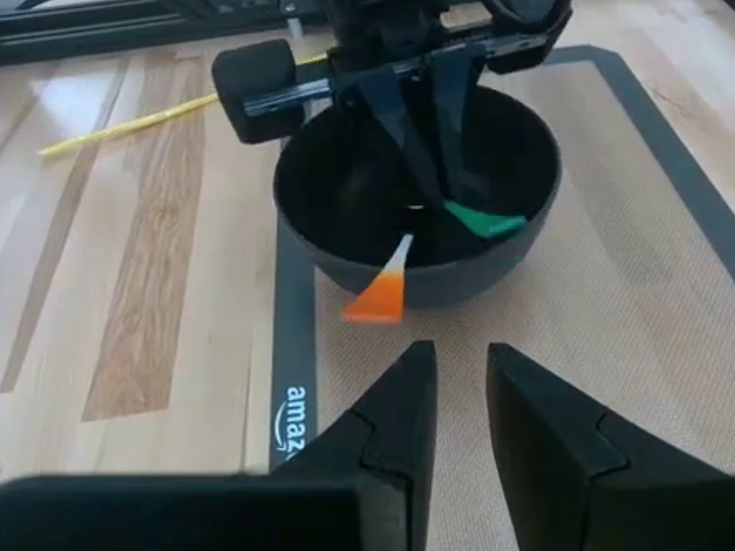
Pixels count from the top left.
distance from the spot at pixel 470,392 to the spot at pixel 317,387 (millimeters) = 80
depth order the spot at pixel 276,273 vs the spot at pixel 671,410 - farther = spot at pixel 276,273
lens-to-spot at pixel 317,387 distance (millimeters) = 287
the spot at pixel 571,93 depth (millimeters) = 418
the spot at pixel 420,360/the spot at pixel 536,271 closer to camera = spot at pixel 420,360
the spot at pixel 470,392 z-depth (millimeters) = 272
